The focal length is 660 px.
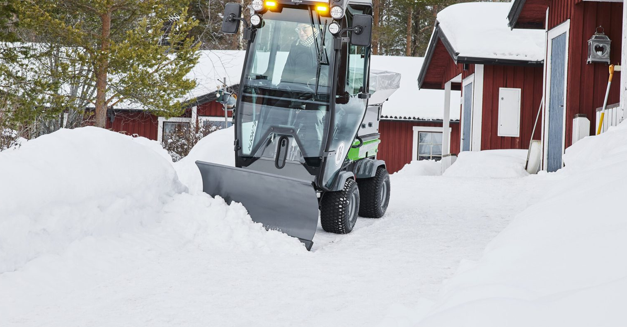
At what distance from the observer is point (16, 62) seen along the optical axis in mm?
16723

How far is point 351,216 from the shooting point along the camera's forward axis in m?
7.10

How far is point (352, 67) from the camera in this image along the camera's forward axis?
7.08 meters

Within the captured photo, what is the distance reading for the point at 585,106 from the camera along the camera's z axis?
1128 cm

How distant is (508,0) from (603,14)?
18639 millimetres

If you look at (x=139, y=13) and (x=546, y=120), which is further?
(x=139, y=13)

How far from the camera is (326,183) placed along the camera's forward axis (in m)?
6.75

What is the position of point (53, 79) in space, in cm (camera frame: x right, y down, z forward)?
(-686, -220, 1725)

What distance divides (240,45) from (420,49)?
32.1 feet

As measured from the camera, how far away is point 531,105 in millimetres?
16083

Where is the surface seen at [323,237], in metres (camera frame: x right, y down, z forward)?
(0.10, 0.76, 6.77)

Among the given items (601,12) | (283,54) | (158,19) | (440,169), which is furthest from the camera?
(440,169)

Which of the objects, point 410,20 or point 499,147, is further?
point 410,20

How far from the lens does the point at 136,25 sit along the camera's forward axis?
60.4 feet

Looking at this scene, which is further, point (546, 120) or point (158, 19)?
point (158, 19)

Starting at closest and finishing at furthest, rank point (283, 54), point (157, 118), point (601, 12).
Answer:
point (283, 54), point (601, 12), point (157, 118)

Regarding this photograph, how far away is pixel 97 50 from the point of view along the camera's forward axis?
635 inches

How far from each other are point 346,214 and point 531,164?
7.76 m

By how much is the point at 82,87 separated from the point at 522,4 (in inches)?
459

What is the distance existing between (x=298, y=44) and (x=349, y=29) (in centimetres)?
65

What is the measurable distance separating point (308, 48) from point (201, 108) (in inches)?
701

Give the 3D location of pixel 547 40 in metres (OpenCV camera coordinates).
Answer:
(4.65, -2.44, 13.09)

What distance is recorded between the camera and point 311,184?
238 inches
